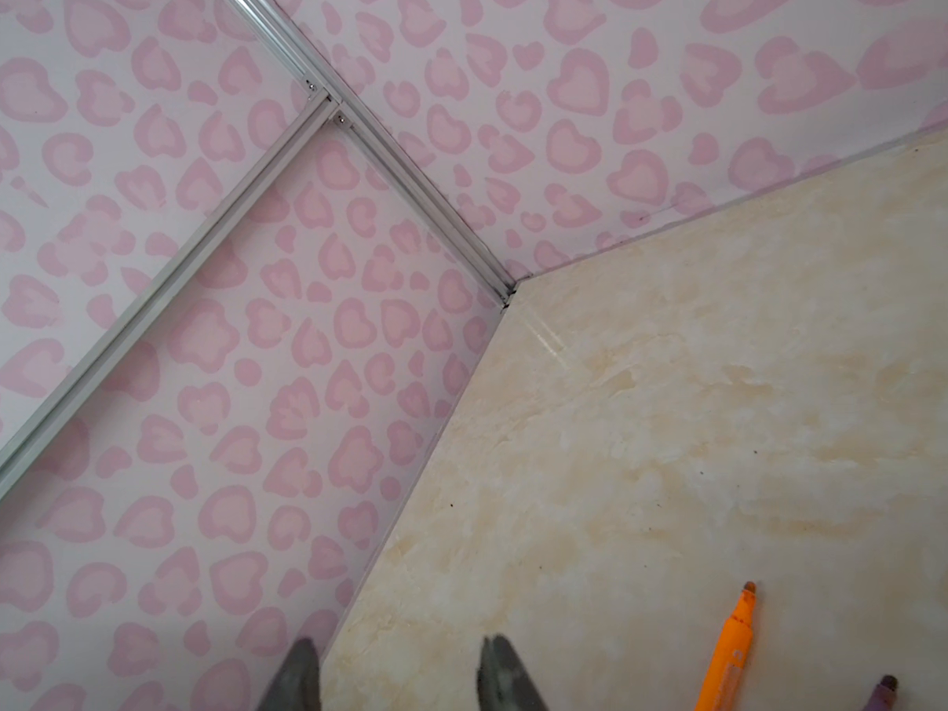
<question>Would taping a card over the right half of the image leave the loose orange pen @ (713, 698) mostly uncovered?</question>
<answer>no</answer>
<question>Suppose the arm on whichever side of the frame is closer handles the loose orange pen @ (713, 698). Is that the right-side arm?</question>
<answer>yes</answer>
